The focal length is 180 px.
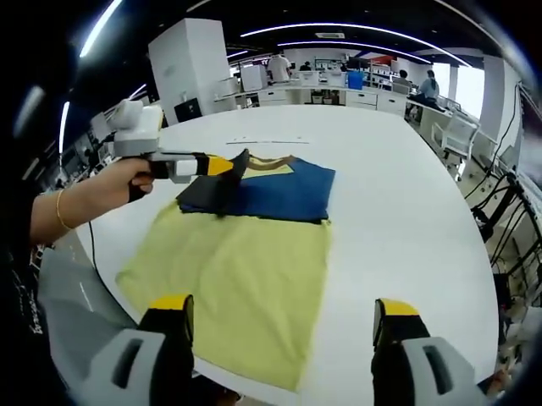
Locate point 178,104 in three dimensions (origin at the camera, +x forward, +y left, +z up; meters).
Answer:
(2.196, 1.721, 1.888)

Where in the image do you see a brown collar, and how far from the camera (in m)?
[269,161], 0.430 m

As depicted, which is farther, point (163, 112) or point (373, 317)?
point (163, 112)

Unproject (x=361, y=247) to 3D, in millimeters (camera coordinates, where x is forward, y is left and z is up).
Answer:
(235, -116, -45)

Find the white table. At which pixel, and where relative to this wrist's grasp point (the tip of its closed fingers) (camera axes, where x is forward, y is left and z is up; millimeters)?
(407, 194), offset (169, -250, 99)

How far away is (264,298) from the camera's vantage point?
0.200 m

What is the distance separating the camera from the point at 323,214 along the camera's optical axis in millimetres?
279

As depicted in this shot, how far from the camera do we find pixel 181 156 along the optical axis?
204 mm

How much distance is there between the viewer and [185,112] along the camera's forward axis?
2129 mm

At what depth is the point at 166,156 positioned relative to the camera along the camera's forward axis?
18.7cm

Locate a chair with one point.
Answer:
(457, 136)

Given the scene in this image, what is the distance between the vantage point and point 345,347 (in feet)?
0.478

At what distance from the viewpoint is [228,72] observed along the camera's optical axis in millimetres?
2408

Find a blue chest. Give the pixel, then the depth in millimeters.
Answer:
(288, 190), 334 millimeters

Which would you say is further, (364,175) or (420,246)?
(364,175)

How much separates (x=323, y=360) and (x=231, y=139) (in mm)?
671

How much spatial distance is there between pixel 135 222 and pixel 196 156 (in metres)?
0.294

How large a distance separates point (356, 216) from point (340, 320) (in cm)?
17.1

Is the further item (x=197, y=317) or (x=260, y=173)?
(x=260, y=173)

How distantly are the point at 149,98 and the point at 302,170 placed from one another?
3799 millimetres

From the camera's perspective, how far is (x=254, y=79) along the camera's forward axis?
1.894 meters
